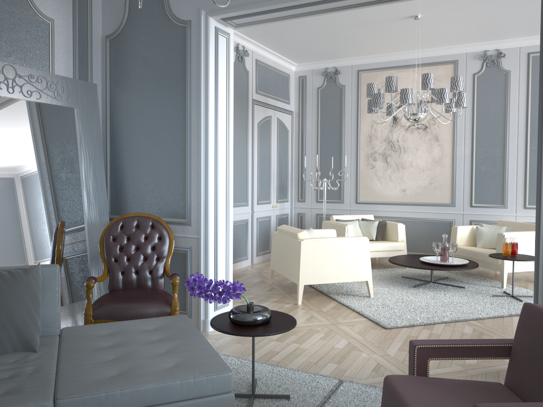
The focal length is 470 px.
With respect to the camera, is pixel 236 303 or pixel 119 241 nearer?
pixel 119 241

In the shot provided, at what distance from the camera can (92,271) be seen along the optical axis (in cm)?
338

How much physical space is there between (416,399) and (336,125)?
5.40 m

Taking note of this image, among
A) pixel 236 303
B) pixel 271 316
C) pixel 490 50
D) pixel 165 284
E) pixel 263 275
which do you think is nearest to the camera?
pixel 271 316

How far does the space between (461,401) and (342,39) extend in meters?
4.79

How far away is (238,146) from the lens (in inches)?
219

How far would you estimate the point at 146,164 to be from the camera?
3512 mm

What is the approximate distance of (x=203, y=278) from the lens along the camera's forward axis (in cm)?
231

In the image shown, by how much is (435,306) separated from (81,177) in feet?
9.87

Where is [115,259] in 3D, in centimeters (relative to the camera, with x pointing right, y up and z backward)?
(-106, -44, -319)

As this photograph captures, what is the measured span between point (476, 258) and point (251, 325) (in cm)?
360

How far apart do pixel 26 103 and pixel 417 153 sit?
15.3 ft

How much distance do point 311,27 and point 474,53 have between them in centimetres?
216

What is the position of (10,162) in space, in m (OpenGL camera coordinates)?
(-1.62, 0.20, -2.92)

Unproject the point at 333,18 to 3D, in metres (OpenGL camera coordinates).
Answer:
(0.65, 1.83, -4.87)

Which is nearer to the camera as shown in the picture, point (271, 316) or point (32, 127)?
point (271, 316)

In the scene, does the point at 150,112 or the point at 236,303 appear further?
the point at 236,303

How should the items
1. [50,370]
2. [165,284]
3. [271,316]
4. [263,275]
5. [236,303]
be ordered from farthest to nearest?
[263,275]
[236,303]
[165,284]
[271,316]
[50,370]

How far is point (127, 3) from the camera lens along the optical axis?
11.6 feet

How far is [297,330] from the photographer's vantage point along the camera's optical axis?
3.33 meters

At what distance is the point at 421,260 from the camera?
15.9ft

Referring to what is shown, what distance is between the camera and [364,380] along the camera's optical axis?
8.24ft

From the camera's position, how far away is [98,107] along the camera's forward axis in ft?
11.7
